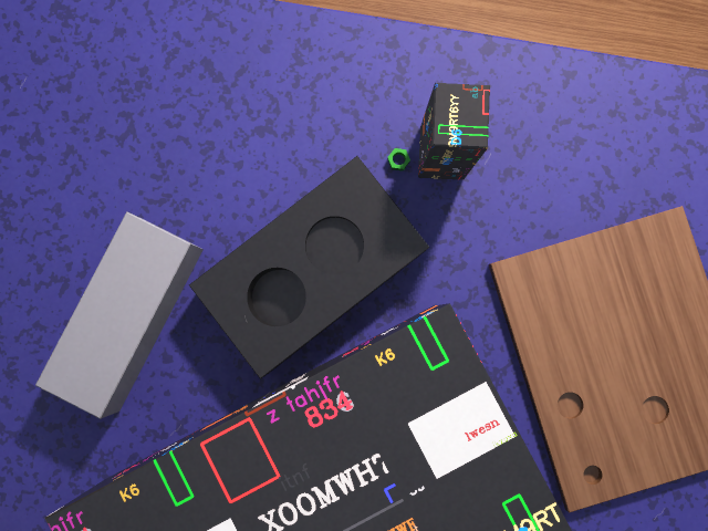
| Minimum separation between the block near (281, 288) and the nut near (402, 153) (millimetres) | 16 |
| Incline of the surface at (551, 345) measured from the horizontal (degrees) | 0 |
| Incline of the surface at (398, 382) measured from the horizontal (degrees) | 0 |
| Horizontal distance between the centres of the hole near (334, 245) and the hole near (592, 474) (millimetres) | 214 |
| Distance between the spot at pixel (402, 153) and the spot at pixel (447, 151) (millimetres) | 77 |
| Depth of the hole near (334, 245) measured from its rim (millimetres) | 7 |
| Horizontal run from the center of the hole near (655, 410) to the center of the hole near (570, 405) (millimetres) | 53 |
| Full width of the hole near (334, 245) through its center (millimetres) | 36 |
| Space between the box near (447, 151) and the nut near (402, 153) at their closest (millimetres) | 6 |
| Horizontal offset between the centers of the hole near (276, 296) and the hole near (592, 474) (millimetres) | 224 |
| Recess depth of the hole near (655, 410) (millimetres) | 3 |
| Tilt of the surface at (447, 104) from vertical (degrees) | 90 |
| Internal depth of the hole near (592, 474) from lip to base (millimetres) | 7 |
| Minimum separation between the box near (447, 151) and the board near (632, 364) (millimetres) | 57 |
